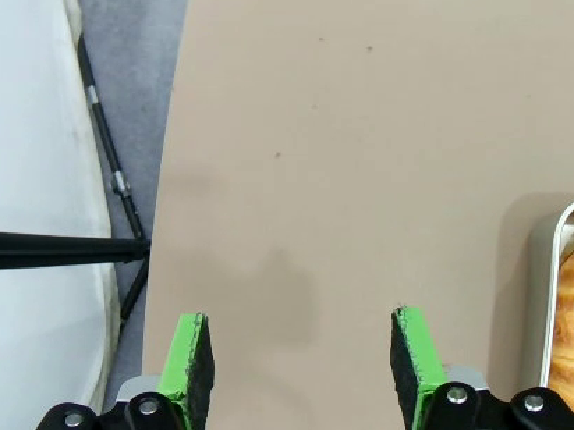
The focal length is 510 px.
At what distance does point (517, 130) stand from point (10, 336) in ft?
2.64

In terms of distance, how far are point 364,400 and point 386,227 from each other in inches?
4.56

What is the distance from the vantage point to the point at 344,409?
31.8 cm

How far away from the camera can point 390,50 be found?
0.33 metres

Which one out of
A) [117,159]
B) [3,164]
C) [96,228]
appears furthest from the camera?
[117,159]

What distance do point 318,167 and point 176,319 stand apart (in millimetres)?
137

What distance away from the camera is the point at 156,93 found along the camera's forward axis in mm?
1224

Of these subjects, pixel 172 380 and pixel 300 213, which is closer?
pixel 172 380

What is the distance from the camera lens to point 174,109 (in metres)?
0.33

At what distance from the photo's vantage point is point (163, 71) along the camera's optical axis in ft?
4.03

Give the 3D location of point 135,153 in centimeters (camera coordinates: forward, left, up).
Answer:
(121.5, 37.7, 15.0)

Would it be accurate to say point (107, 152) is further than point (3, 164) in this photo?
Yes

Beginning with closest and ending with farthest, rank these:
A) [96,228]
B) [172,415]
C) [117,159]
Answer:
[172,415]
[96,228]
[117,159]

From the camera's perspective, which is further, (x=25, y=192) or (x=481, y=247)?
(x=25, y=192)

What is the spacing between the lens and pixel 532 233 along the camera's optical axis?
31.7 centimetres

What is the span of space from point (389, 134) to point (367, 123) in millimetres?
16

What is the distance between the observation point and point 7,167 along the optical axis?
32.43 inches

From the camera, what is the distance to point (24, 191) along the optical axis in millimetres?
863

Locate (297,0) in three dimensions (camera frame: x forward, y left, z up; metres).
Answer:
(0.332, -0.006, 0.150)

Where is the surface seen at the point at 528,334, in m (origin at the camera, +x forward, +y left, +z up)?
(0.301, -0.158, -0.080)

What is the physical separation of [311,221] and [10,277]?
26.63 inches

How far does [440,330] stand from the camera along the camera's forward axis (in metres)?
0.32

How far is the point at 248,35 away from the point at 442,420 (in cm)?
29.7
